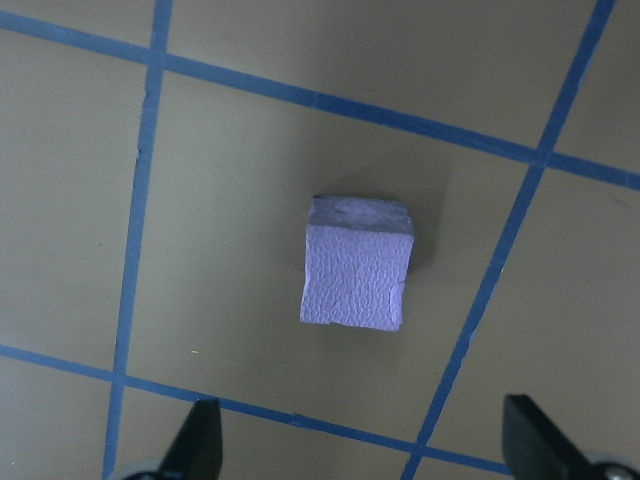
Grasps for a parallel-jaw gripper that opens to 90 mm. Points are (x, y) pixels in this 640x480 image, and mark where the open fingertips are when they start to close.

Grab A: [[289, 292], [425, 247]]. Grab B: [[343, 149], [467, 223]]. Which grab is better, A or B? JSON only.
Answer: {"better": "A", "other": "slips"}

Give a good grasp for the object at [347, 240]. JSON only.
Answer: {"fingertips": [[291, 252], [418, 264]]}

